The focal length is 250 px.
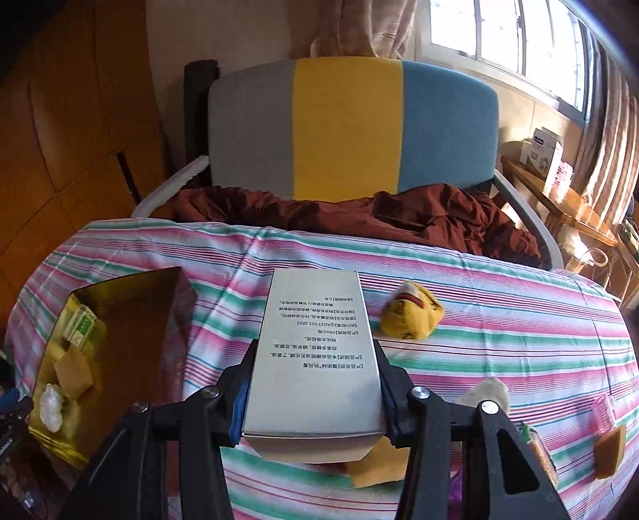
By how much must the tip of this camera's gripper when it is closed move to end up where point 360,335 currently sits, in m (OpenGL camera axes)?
(0.019, 0.011, 0.023)

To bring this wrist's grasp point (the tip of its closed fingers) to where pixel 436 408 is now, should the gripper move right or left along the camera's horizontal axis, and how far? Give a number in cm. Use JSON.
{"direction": "right", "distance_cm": 3.9}

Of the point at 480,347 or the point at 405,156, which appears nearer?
the point at 480,347

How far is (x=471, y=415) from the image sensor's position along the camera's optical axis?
64mm

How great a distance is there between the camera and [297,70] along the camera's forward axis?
63.4 centimetres

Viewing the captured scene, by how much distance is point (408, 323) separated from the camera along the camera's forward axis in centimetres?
24.1

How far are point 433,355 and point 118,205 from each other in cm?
136.3

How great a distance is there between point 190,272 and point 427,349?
357 millimetres

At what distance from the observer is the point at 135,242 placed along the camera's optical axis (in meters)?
0.444

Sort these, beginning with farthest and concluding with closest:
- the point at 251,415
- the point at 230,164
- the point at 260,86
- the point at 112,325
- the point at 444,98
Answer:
the point at 230,164 → the point at 260,86 → the point at 444,98 → the point at 112,325 → the point at 251,415

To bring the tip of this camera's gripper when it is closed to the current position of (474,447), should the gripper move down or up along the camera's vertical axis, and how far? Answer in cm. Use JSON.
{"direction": "down", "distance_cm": 1.8}

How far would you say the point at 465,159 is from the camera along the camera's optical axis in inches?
26.30

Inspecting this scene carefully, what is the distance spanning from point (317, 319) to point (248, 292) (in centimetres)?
24.0

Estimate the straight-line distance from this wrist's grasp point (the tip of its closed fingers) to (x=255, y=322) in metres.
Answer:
0.177

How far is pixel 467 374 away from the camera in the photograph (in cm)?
23.1

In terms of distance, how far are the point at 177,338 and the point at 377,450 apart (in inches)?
9.12

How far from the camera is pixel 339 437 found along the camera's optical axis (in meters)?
0.070

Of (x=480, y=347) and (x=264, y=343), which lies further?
(x=480, y=347)

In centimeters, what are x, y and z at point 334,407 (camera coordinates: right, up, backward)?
(0.7, -4.5, -7.8)

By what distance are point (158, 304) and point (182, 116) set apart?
4.085 feet

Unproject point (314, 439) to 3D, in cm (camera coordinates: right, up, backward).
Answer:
(0.0, -5.3, -7.0)

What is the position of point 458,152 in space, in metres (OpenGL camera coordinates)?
(0.502, 0.439, -0.663)

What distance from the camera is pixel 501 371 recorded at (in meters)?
0.224

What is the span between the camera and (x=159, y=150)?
106.7 cm

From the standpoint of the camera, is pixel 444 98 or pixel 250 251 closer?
pixel 250 251

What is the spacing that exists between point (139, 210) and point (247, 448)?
74.1 centimetres

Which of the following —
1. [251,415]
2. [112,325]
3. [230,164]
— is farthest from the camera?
[230,164]
